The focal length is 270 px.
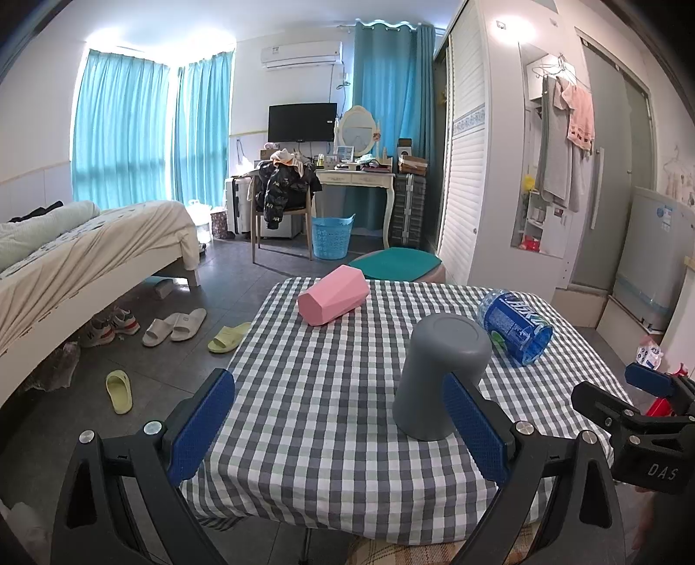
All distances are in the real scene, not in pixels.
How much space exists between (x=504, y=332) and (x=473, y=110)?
4.908 feet

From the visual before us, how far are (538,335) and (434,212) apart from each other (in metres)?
2.31

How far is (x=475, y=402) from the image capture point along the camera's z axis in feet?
0.26

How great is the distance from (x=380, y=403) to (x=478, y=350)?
12.0cm

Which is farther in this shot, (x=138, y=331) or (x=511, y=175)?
(x=138, y=331)

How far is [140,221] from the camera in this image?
1.04 metres

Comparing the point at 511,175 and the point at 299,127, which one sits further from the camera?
the point at 299,127

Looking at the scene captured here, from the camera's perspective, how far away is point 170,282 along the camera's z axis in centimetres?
154.8

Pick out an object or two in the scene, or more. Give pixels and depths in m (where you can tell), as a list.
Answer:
- pink faceted box [332, 296]: 0.362 m
- checked tablecloth [326, 391]: 0.267 m
- bed [87, 248]
- teal stool [395, 263]: 0.748 m
- grey cup [439, 374]

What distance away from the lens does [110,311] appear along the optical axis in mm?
1076

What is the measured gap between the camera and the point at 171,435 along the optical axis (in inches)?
2.38

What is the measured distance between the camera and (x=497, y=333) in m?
0.33

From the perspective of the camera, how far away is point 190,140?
2.65 meters

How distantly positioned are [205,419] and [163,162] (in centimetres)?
383.2

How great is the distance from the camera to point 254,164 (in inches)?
96.94

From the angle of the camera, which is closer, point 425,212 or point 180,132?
point 425,212

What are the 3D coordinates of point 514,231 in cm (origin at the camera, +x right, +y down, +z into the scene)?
(89.0, -33.7, 110.4)

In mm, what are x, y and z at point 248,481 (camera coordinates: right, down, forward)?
(-73, 148, 171)
